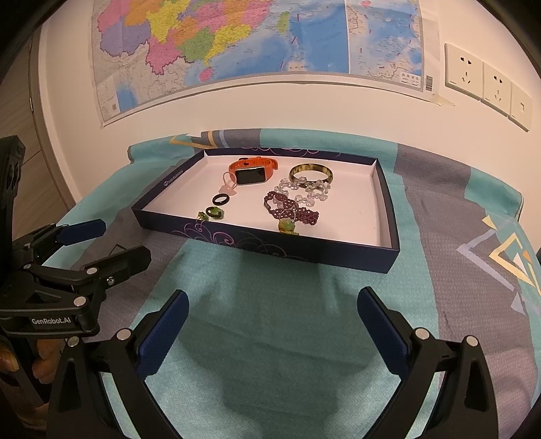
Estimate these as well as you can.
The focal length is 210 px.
As for pixel x=395, y=138 and pixel x=209, y=314, the farther away is pixel x=395, y=138.
The distance between the lens and pixel x=213, y=278 is 0.174m.
In the real scene, pixel x=213, y=278 and pixel x=365, y=192 are separated by 0.211m, point to point.
Taking depth into account, pixel x=320, y=61 and pixel x=205, y=134 are 0.277m apart.
